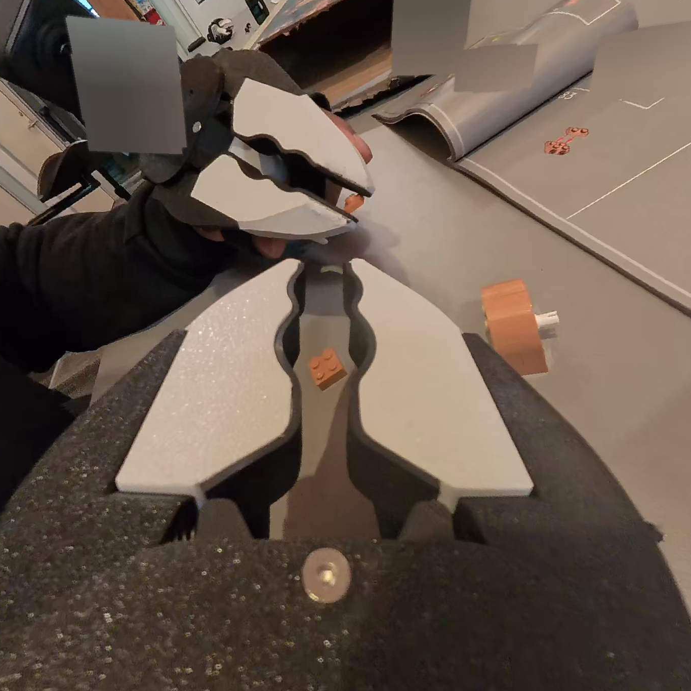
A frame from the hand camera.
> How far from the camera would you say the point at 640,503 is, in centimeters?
13.4 centimeters
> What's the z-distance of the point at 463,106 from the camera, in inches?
9.3 inches
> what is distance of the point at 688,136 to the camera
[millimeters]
190 millimeters
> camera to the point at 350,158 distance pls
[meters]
0.158 meters
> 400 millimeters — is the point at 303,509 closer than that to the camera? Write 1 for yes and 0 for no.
1
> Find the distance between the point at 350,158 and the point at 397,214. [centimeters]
11.1 centimeters
